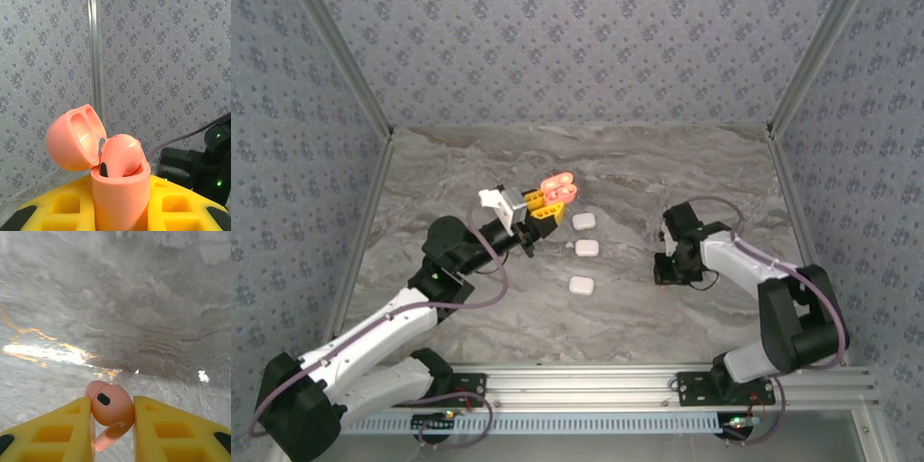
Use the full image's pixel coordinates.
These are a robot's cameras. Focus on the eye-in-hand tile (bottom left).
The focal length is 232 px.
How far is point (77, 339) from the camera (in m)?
0.11
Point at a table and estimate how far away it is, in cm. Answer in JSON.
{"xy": [158, 285], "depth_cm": 9.6}
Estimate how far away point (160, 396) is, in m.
0.11
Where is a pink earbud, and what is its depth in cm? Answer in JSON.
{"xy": [111, 405], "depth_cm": 8.7}
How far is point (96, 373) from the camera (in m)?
0.11
